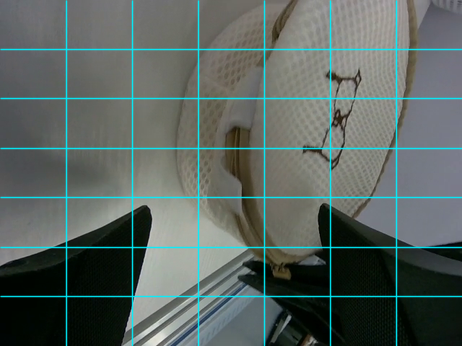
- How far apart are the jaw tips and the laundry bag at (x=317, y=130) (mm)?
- roughly 60 mm
